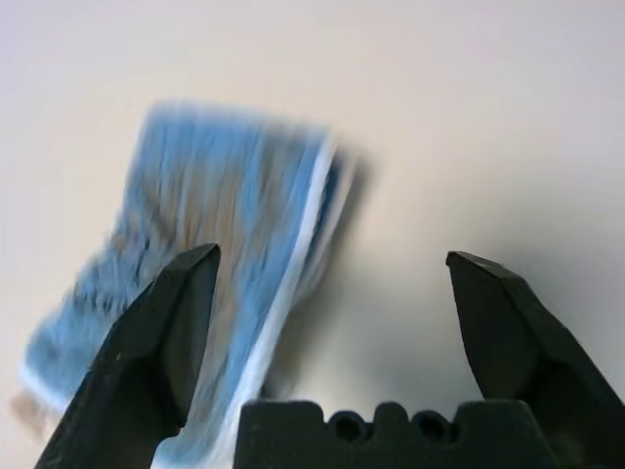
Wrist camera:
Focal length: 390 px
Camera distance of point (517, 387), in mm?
82
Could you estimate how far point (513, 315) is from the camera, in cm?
8.7
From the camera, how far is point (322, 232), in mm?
202
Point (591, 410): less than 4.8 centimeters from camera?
no
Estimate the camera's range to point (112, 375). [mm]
66
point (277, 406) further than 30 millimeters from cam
yes
